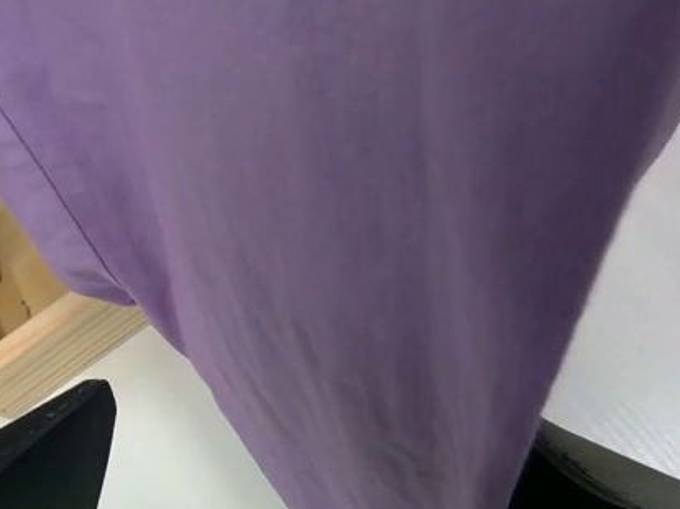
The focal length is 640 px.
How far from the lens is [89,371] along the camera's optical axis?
1.247 feet

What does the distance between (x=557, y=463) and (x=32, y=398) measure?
0.358 metres

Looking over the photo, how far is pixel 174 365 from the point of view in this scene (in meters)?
0.369

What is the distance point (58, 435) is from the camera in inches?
4.22

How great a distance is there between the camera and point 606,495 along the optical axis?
0.081 meters

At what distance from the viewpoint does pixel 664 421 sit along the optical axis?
0.309 m

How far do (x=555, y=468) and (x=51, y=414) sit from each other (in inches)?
3.36

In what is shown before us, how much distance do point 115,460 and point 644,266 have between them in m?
0.305

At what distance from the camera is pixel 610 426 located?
31.2 cm

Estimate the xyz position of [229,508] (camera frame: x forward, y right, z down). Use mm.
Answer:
(324, -58, 134)

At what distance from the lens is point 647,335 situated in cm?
32.9

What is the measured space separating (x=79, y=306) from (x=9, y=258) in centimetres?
12.3

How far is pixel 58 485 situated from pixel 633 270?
31.5cm

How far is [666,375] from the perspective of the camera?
0.319 meters

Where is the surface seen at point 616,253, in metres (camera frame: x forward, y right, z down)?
(0.353, 0.145, 0.000)

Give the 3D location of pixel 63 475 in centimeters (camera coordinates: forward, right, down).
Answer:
(10.9, -5.0, 4.0)

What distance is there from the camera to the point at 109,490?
340mm
